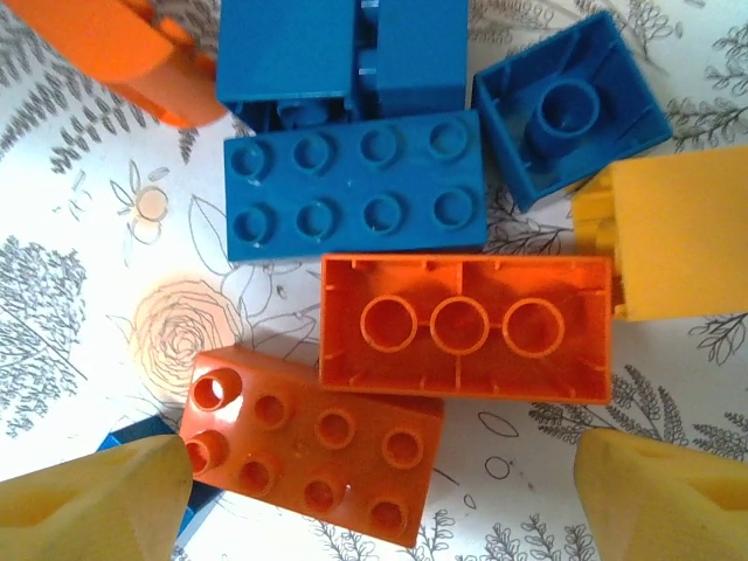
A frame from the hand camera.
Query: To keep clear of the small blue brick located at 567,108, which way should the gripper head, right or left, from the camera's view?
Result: left
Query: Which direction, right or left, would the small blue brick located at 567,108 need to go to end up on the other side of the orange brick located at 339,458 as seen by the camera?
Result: left
